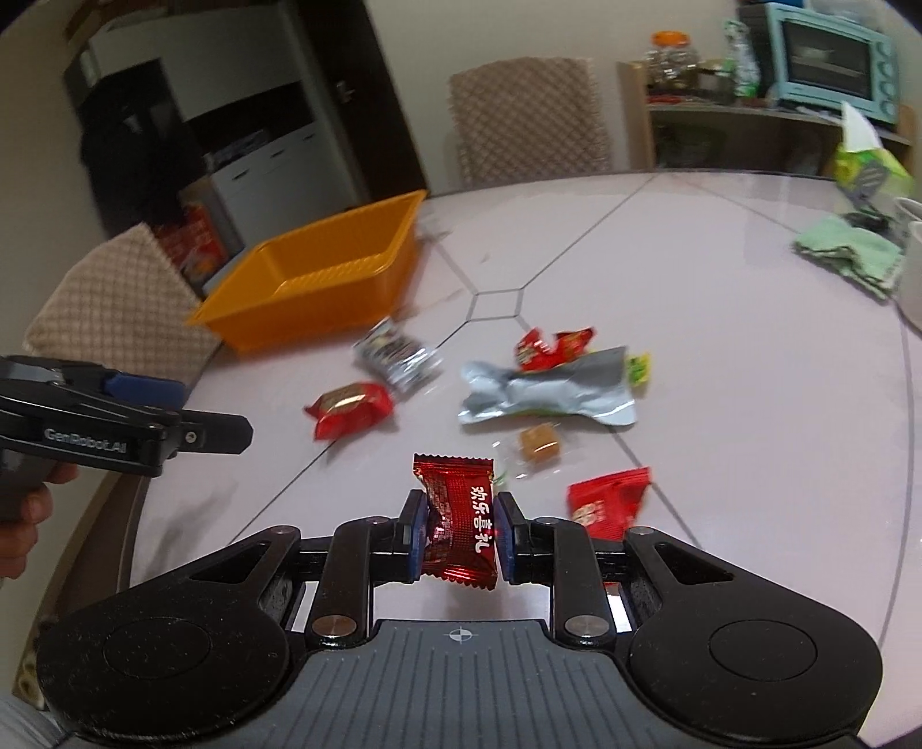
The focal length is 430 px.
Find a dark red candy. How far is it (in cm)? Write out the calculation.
Position in the image: (460, 522)
Edge pixels: (453, 456), (457, 584)
Apparent size = sqrt((457 - 453)^2 + (584 - 456)^2) = 128 px
Actual size ≈ 4.3 cm
Distance from the camera = focal length * actual size / apparent size = 430 * 4.3 / 128 = 14.4 cm
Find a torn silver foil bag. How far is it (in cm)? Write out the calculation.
Position in the image: (548, 391)
Edge pixels: (462, 402), (630, 386)
Apparent size = sqrt((630 - 462)^2 + (402 - 386)^2) = 169 px
Actual size ≈ 11.5 cm
Distance from the camera = focal length * actual size / apparent size = 430 * 11.5 / 169 = 29.3 cm
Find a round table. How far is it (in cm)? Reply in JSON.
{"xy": [749, 368], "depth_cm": 26.2}
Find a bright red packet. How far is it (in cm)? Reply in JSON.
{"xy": [608, 502], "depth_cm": 20.1}
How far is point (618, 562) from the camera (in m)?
0.085
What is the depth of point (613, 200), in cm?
51.5
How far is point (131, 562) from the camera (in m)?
0.284
